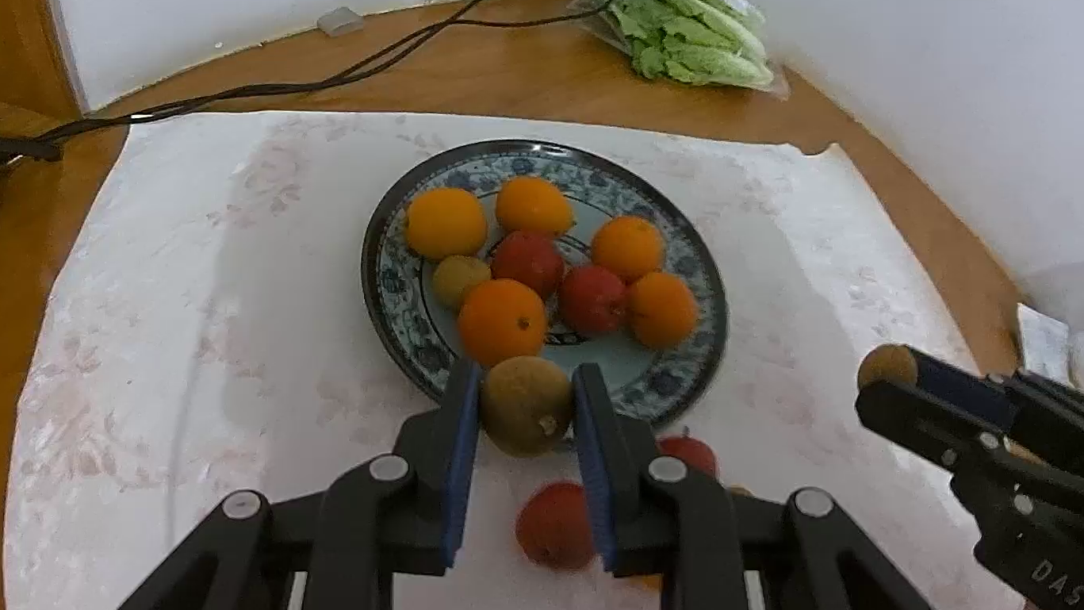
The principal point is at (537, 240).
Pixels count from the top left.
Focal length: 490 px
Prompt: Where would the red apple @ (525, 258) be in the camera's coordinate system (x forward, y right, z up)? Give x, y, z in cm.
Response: (20.4, 0.1, -0.3)

